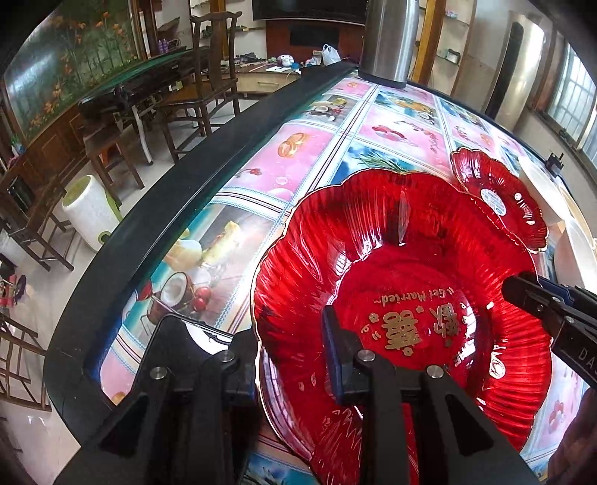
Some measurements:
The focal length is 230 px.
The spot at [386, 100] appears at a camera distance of 330 mm.
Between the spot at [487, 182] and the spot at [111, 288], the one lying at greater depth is the spot at [487, 182].
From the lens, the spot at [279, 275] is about 111 mm away.
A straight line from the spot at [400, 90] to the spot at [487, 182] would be 327 mm long.
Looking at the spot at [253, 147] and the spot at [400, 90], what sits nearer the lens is the spot at [253, 147].
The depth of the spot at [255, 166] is 202 mm.
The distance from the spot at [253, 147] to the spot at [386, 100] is 290 mm.
